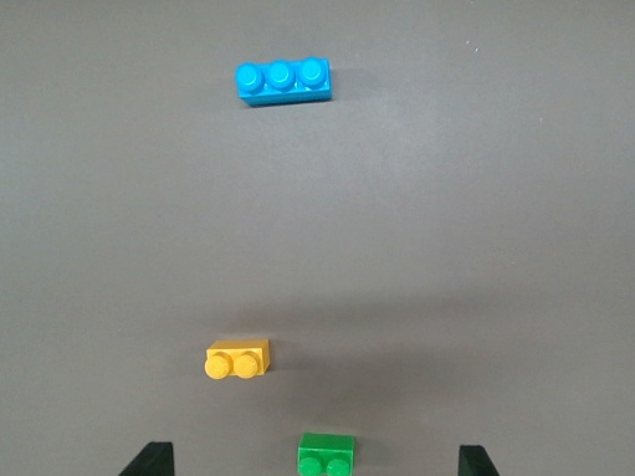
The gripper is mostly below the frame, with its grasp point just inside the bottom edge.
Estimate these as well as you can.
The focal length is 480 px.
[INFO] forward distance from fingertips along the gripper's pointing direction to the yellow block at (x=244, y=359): 35 cm.
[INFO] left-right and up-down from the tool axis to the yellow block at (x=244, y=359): Left: 10 cm and down: 6 cm.
